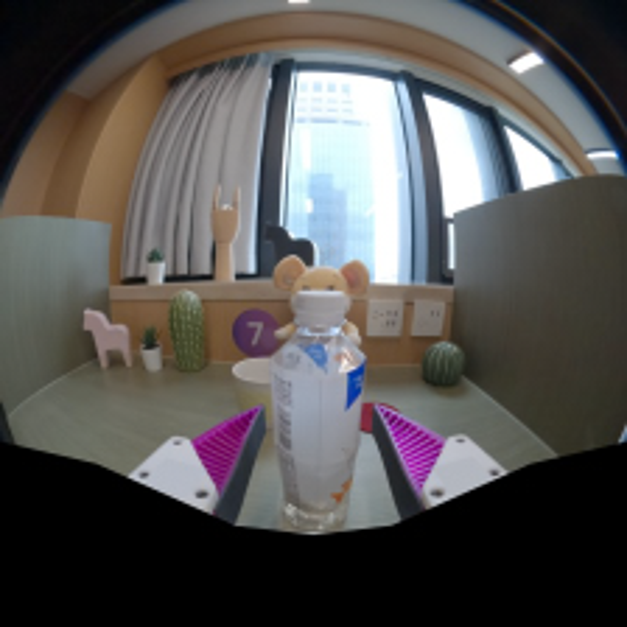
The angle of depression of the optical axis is 10°.
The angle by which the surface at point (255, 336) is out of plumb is 2°.
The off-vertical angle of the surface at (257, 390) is 2°.
